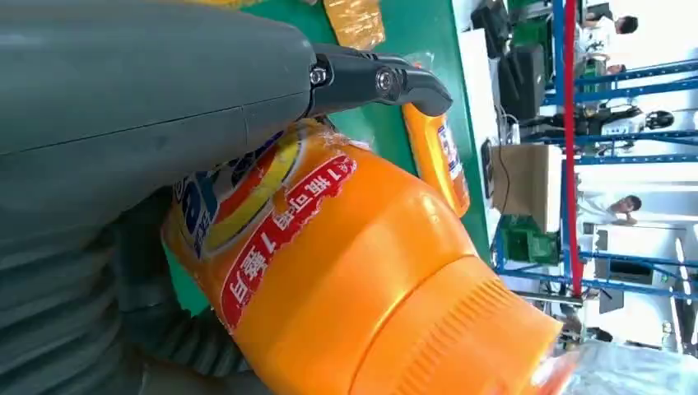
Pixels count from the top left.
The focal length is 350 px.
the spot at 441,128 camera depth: 57.6 cm.
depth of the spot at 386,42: 53.3 cm.
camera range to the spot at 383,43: 52.7 cm.
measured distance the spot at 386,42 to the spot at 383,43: 0.8 cm.
